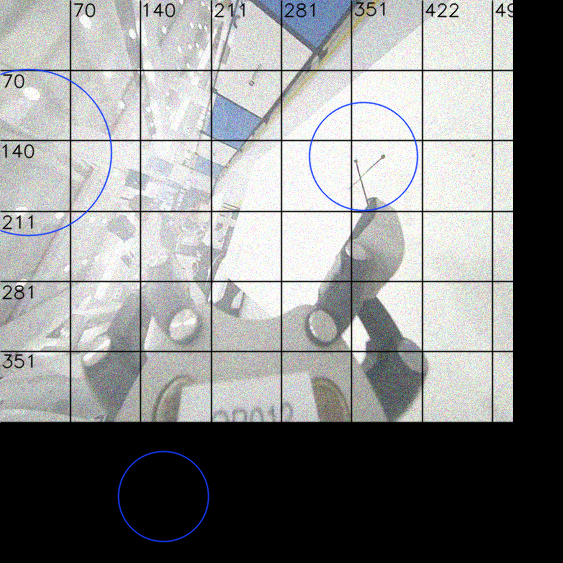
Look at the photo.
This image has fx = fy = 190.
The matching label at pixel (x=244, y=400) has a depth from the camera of 0.05 m.
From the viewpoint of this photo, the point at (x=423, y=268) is 0.21 m away.
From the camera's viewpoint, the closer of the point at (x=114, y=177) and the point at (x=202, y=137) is the point at (x=202, y=137).
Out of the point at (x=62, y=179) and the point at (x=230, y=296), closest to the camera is the point at (x=230, y=296).
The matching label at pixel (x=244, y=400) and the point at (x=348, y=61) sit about 2.16 m from each other.
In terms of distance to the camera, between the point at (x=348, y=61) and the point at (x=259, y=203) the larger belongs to the point at (x=348, y=61).
